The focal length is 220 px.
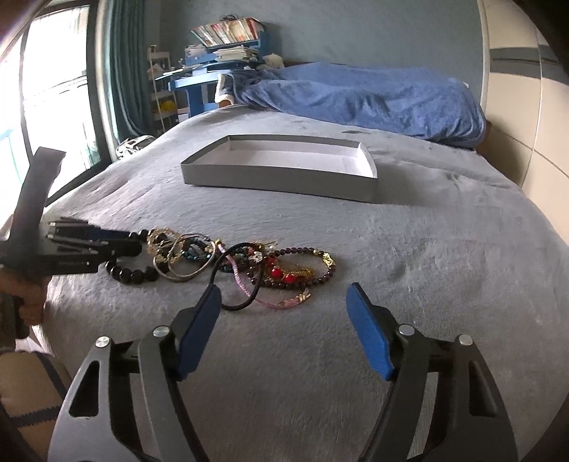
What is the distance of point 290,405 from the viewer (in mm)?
98

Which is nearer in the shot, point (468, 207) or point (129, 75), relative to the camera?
point (468, 207)

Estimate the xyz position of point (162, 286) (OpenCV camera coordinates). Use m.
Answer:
(-0.107, 0.048, 0.171)

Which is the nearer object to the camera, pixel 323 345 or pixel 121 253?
pixel 323 345

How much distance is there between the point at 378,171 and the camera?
38.2cm

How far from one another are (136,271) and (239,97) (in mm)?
1115

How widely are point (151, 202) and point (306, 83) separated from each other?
3.393 ft

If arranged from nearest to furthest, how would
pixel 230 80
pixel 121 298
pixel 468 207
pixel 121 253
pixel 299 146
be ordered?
pixel 121 298 < pixel 121 253 < pixel 468 207 < pixel 299 146 < pixel 230 80

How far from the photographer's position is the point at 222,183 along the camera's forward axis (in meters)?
0.31

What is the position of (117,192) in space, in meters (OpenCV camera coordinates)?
(-0.328, -0.082, 0.342)

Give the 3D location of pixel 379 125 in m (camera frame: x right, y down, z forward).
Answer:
(0.439, -0.487, 0.832)

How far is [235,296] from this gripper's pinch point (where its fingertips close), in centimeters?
5.5

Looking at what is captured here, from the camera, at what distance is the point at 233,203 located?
0.28 meters

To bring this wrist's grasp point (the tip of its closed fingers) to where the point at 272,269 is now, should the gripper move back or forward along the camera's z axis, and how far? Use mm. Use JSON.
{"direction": "forward", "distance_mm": 43}

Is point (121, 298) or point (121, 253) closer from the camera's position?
point (121, 298)

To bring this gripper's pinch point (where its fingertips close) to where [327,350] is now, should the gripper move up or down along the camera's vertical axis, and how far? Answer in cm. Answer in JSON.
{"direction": "down", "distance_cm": 4.1}

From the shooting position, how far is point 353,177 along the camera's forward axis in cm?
26.4

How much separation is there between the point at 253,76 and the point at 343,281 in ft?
4.52

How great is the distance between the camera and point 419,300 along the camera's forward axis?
0.15 m

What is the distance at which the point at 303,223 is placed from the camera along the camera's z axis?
24.6 centimetres

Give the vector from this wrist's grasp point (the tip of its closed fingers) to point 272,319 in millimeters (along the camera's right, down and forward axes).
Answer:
(-8, 26, 20)

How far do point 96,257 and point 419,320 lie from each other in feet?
0.91

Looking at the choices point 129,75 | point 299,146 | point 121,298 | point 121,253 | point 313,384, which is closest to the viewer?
point 313,384

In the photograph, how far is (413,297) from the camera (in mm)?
158

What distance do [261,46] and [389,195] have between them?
1.77 m

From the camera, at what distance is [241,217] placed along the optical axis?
25.5cm

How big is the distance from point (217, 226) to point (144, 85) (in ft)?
7.46
